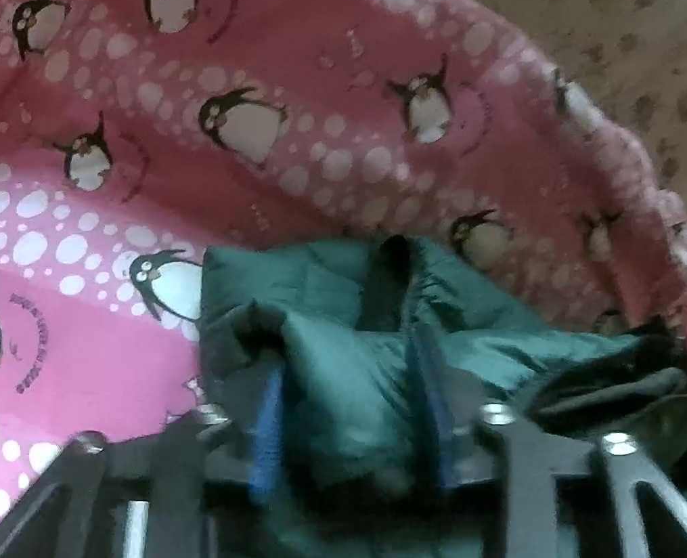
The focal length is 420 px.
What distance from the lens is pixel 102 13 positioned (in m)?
0.193

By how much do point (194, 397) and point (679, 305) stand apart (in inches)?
18.38

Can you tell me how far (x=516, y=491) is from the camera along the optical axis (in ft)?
0.194

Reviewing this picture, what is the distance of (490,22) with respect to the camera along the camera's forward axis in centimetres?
22.6

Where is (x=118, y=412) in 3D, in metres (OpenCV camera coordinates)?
(-0.103, 0.063, 0.166)

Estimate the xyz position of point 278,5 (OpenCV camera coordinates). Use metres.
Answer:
(-0.039, -0.159, 0.205)

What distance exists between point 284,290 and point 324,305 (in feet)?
0.072

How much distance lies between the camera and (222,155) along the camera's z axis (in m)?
0.241

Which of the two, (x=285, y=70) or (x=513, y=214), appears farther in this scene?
(x=513, y=214)

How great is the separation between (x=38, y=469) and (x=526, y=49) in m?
0.362

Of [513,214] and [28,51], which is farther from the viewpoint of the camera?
[513,214]

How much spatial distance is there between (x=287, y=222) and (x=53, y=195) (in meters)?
0.156

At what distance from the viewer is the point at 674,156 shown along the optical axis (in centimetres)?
28.8

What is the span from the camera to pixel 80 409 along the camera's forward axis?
15.7cm

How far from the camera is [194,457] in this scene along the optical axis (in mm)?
70

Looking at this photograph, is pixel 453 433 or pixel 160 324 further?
pixel 160 324

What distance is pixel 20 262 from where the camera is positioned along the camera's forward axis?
0.575ft
